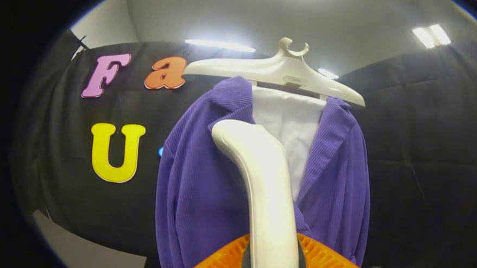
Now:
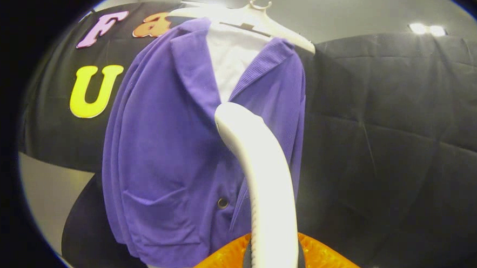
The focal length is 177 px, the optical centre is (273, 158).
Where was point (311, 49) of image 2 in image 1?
[361, 103]
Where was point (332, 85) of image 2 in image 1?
[369, 123]
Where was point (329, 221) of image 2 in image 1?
[385, 262]
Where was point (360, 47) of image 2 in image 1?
[386, 75]
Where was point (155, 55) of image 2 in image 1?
[193, 148]
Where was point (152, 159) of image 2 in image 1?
hidden
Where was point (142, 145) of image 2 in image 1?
hidden
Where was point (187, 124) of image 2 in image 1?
hidden
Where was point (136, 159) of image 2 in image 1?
out of view
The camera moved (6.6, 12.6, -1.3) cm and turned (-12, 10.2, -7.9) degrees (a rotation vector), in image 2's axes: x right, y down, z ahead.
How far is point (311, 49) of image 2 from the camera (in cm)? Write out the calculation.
Same point in image 1: (361, 103)
Lens distortion: too large to triangulate
Depth by eye ~ 38.1 cm
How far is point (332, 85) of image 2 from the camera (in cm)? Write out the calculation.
Same point in image 1: (369, 123)
Lens distortion: too large to triangulate
Depth by eye ~ 80.5 cm
